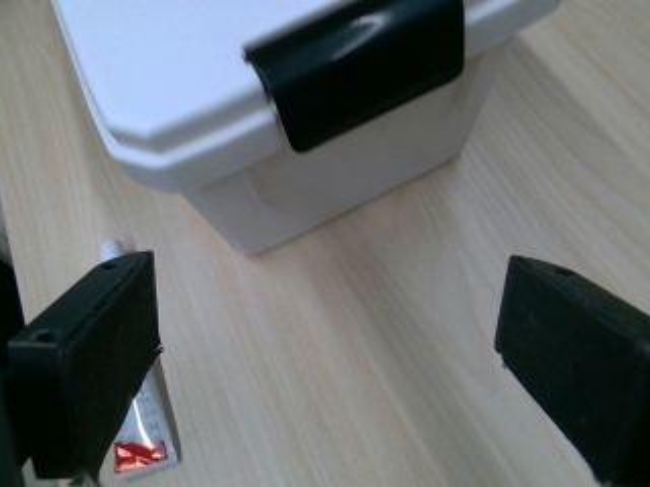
<question>Please tell me whether point 179,49 or point 165,370 is farther from the camera.</question>
<answer>Point 165,370.</answer>
<question>Please tell me whether point 250,266 or point 269,226 is farther from the camera.</question>
<answer>Point 250,266.</answer>
<question>Please tell me whether point 198,465 or point 200,274 is farther from the camera.</question>
<answer>Point 200,274.</answer>
<question>In this picture, how far from the camera is point 179,402, in cm?</question>
<answer>24.4 centimeters.</answer>
